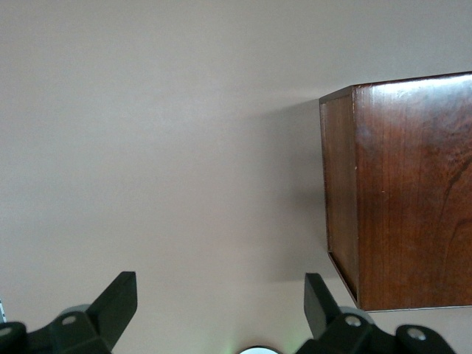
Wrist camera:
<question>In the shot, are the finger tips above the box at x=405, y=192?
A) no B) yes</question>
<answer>A</answer>
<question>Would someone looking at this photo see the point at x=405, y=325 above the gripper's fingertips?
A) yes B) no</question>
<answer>B</answer>
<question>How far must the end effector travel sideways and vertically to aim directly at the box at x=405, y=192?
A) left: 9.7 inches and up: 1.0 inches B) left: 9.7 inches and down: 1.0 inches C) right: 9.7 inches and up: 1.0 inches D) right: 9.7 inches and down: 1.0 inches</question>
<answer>C</answer>
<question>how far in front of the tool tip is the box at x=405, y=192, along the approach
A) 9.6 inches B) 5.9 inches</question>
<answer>A</answer>
